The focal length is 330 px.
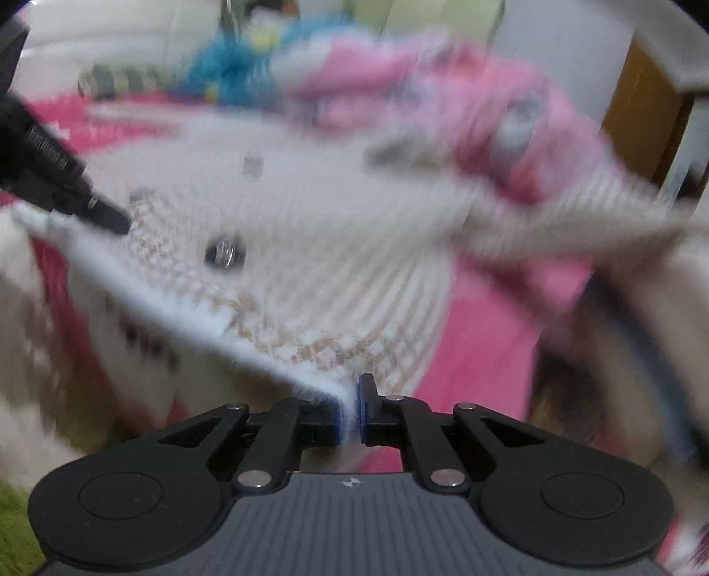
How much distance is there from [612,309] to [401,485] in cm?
32.8

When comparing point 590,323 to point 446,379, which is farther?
point 590,323

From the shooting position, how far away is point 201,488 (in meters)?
0.051

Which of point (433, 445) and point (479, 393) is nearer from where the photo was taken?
point (433, 445)

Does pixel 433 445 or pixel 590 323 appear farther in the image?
pixel 590 323

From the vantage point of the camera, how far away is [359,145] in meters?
0.602

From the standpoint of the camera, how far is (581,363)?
263 millimetres

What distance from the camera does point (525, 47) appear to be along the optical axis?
1619mm

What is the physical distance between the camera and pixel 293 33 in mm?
682

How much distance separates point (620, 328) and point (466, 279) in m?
0.171

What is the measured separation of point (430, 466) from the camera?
0.060 meters

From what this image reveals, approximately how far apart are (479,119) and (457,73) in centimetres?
26.4

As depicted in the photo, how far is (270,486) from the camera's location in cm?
5.5

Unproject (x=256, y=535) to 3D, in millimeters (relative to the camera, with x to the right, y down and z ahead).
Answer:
(-16, 37, 43)

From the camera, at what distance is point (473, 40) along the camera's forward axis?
5.000 ft

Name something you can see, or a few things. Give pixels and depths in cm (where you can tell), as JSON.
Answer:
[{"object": "pink bed sheet", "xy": [479, 346], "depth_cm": 24.4}, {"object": "cardigan", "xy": [310, 266]}]

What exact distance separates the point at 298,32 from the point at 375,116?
0.409 meters

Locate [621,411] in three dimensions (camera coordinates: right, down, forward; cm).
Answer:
(21.6, 8.5, 19.1)
